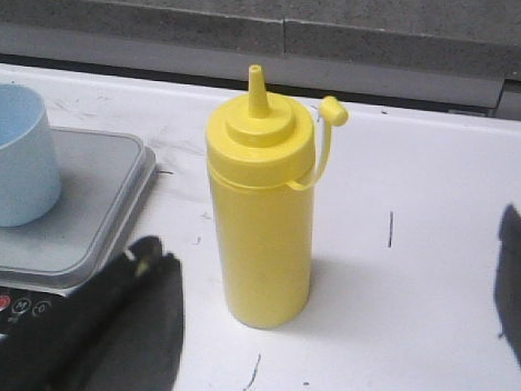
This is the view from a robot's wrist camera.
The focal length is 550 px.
- Suppose someone pokes the cup so it slides right in the picture; does it go away from the centre or toward the centre of the frame?
- Toward the centre.
- If I want to set a napkin beside the cup on the side facing the bottle at <262, 170>, which side of the cup is that in the image, right or left?
- Right.
